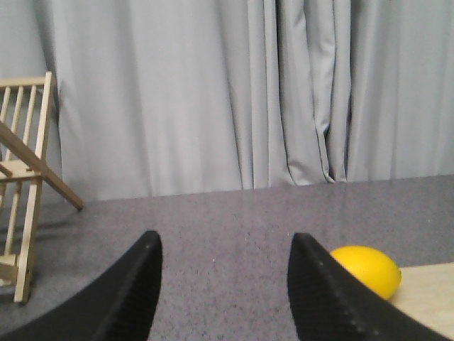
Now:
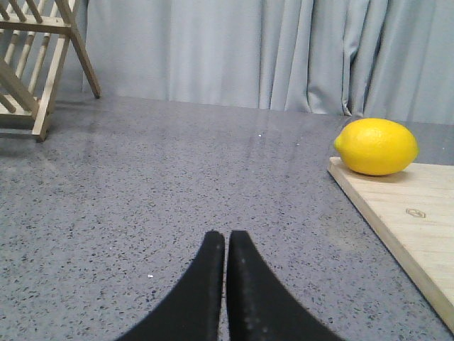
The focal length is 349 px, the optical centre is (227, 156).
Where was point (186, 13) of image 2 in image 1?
[156, 112]
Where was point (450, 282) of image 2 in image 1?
out of view
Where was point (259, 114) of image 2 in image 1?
[243, 201]
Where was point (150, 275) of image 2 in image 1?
out of view
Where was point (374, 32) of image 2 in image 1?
[342, 105]
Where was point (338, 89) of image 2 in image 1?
[317, 161]
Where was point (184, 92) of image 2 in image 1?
[167, 185]
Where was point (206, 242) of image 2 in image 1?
on the gripper
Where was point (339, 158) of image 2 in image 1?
hidden
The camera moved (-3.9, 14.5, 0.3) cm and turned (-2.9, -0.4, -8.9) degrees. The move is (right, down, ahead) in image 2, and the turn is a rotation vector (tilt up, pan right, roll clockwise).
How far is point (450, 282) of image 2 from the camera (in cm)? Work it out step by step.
Match in image 1: out of view, so can't triangulate
Depth ≈ 23.9 cm
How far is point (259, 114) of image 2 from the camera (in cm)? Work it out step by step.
Match in image 1: (243, 201)
Lens distortion: small
Without the rotation = (243, 201) rotated by (2.9, 0.4, 8.9) degrees = (240, 185)
Disparity in y = 185 − 114 = 71 px
Pixels from centre = 185 − 156 = 29 px
Depth = (focal length × move down − pixels from centre × move ahead) ÷ disparity = (349 × 14.5 − 29 × 0.3) ÷ 71 = (5060.5 − 8.7) ÷ 71 = 5051.8 ÷ 71 = 71.2 cm
